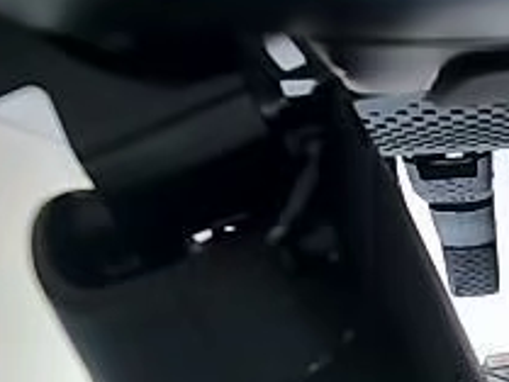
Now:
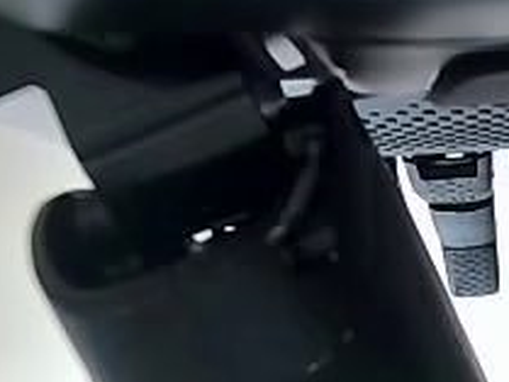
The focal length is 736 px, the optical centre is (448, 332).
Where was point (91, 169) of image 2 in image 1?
on the gripper
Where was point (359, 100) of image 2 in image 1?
on the gripper
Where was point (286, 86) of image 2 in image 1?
on the gripper
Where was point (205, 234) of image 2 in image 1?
on the gripper
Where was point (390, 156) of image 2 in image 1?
on the gripper
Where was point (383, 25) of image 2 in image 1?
on the gripper
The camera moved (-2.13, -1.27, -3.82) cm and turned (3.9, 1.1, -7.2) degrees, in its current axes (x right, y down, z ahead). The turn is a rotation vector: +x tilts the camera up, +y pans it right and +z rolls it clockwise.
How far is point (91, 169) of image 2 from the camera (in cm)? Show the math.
Match in image 1: it moves with the camera, so can't triangulate
Depth ~ 5.7 cm
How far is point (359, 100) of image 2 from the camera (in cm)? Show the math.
Match in image 1: it moves with the camera, so can't triangulate
Depth ~ 7.3 cm
